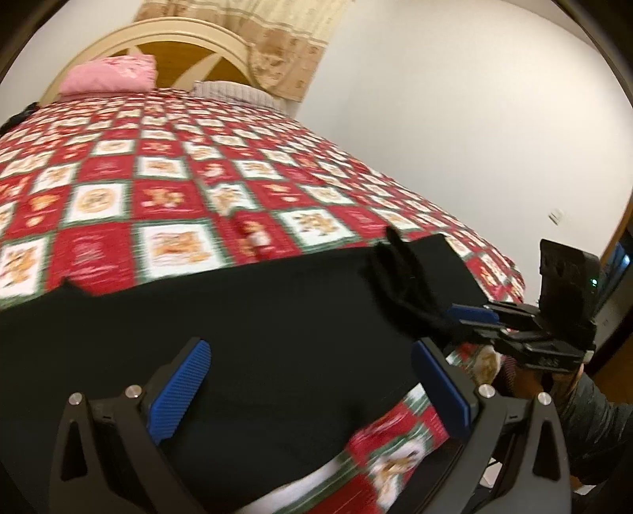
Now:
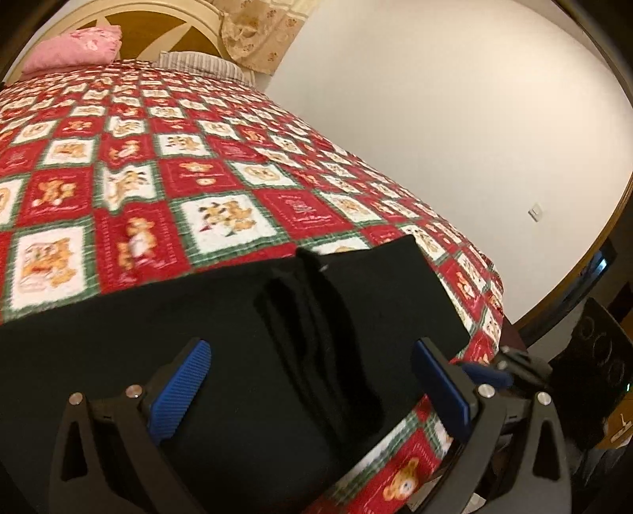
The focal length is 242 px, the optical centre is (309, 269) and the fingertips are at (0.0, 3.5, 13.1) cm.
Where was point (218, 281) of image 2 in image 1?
[333, 258]
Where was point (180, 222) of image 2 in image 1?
[282, 225]
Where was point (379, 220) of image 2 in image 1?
[418, 228]
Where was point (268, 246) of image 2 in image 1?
[351, 242]
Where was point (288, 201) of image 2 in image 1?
[352, 214]
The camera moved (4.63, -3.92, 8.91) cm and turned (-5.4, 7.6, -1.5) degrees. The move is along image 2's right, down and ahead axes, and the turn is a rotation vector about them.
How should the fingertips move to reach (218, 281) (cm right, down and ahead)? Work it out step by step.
Match in image 1: (333, 258)
Lens distortion: small
Corrected for the turn = (333, 258) rotated by (5.4, -7.6, 1.5) degrees = (301, 235)
Parallax in x = 301 - 218 = 83 px
Pixels from centre = 301 - 309 = -8 px
Depth = (focal length × move right - pixels from centre × move ahead) / parallax = (242 × 4.63 - (-8) × 8.91) / 83 = (1120.46 - (-71.28)) / 83 = 1191.74 / 83 = 14.4 cm
Right of the camera ≈ -5.6 cm
Down from the camera ≈ 0.7 cm
Offset = (right, down, depth) - fingertips = (-5.6, 0.7, 14.4) - (0.0, 3.5, 13.1) = (-5.6, -2.8, 1.3) cm
Would closing now pinch that exact spot? no
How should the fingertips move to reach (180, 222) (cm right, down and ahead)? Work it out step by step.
Match in image 1: (282, 225)
Lens distortion: too large to triangulate
Estimated depth ≈ 18.6 cm
Right of the camera ≈ -11.2 cm
Down from the camera ≈ -4.1 cm
Offset = (right, down, depth) - fingertips = (-11.2, -4.1, 18.6) - (0.0, 3.5, 13.1) = (-11.2, -7.6, 5.5) cm
Would closing now pinch that exact spot? no
